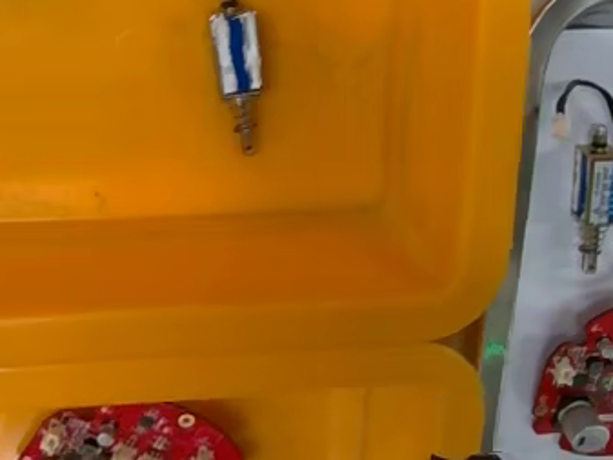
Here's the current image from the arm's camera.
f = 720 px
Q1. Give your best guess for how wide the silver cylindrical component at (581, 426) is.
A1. About 0.6 in across.

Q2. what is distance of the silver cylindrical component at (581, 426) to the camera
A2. Roughly 11.8 in.

